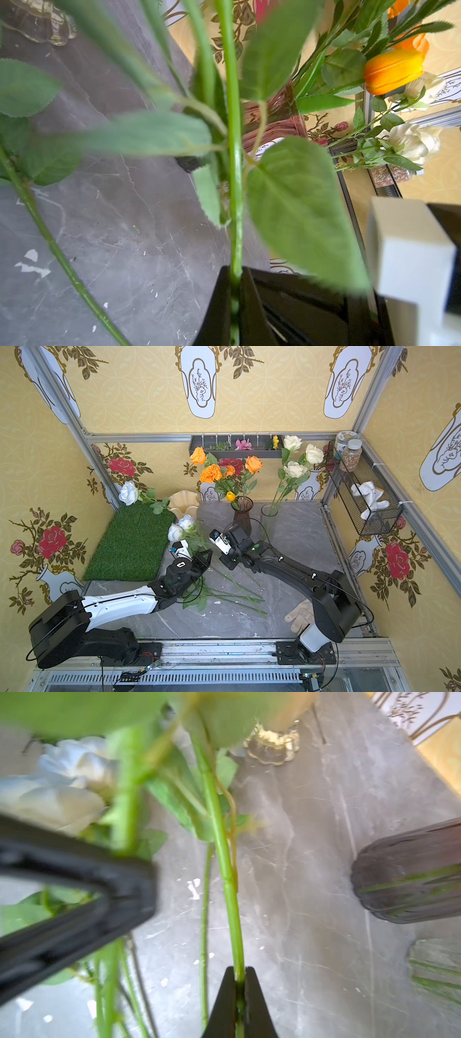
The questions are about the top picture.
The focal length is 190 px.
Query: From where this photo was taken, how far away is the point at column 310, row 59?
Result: Approx. 9.5 in.
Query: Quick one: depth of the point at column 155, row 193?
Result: Approx. 11.3 in.
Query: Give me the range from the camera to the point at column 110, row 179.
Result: Approx. 9.1 in.
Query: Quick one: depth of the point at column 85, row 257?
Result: Approx. 7.6 in.
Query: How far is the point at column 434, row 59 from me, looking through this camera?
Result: Approx. 19.3 in.
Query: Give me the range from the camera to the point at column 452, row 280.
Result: Approx. 2.8 in.
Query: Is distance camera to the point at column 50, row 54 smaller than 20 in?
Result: Yes.
